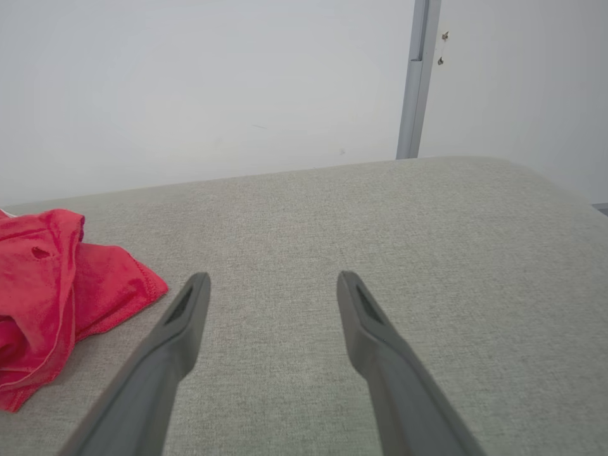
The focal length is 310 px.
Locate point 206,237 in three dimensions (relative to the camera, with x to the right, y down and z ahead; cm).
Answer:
(-9.3, 0.9, 29.3)

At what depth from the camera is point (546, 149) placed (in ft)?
2.518

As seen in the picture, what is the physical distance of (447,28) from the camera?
0.585 m

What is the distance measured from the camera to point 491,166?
1.378 feet

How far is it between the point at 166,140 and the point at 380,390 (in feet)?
1.857

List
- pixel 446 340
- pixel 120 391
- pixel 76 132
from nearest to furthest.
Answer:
1. pixel 120 391
2. pixel 446 340
3. pixel 76 132

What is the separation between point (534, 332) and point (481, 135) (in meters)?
0.619

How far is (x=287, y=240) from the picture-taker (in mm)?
286

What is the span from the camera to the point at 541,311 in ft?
0.724

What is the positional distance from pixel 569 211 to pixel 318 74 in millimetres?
390

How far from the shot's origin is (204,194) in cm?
37.9

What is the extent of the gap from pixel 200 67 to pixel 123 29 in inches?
4.86

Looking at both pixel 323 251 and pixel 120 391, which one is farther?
pixel 323 251

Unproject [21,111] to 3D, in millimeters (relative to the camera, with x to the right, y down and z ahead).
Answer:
(-470, -195, 464)

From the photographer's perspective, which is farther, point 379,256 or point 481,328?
point 379,256

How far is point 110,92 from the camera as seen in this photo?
47.9 cm

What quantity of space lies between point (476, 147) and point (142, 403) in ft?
2.662

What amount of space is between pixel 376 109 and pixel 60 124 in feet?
1.808

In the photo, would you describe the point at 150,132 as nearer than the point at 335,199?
No

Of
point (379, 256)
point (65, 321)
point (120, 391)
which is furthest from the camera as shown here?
point (379, 256)

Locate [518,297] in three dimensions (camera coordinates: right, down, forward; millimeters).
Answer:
(145, 48, 231)

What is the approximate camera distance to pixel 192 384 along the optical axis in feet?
0.601

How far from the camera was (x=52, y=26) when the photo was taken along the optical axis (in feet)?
1.366
